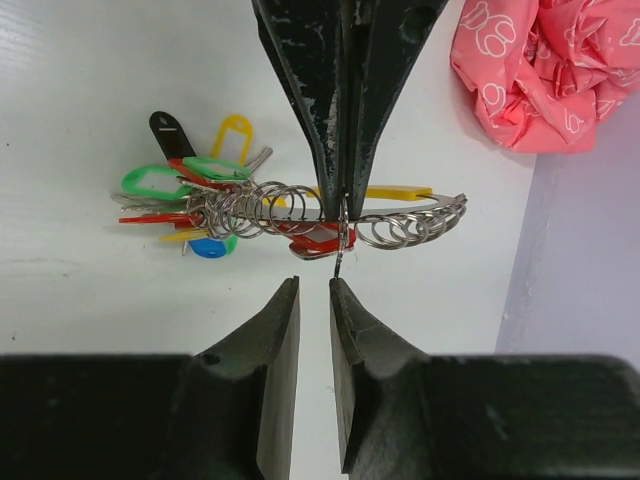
The estimated depth of the spot at pixel (512, 309) from the camera is 25.8 in.
The depth at the spot at pixel (491, 139) is 20.2 in.
distance from the spot at pixel (514, 208) to the spot at pixel (512, 309) is roughly 7.0 in
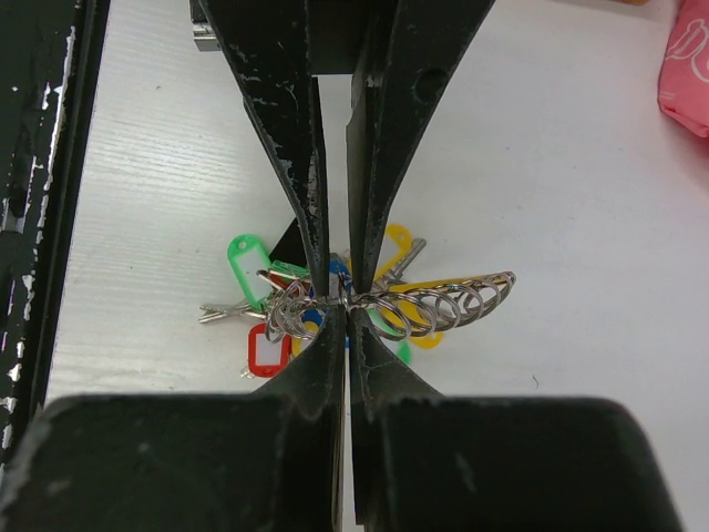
The estimated depth of the spot at pixel (604, 145) from the camera is 12.9 in.
The depth at the spot at pixel (672, 303) is 13.2 in.
distance from the spot at pixel (658, 257) to the spot at pixel (604, 145) is roughly 3.8 in
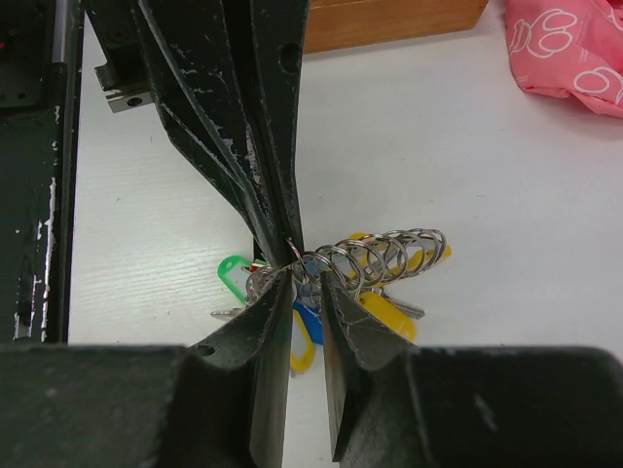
The estimated depth of the spot at pixel (437, 152) from the camera is 12.8 in.
The depth at the spot at pixel (496, 18) is 15.2 in.
distance from the spot at pixel (496, 18) to the spot at pixel (92, 52) is roughly 15.6 in
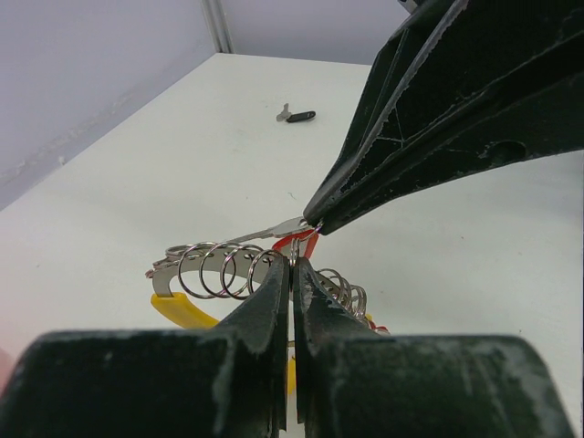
The estimated depth of the spot at pixel (191, 143) from the camera is 21.9 in.
The depth at the spot at pixel (499, 174) is 16.6 in.
distance from the spot at pixel (405, 184) to the spot at pixel (308, 37) is roughly 28.5 in
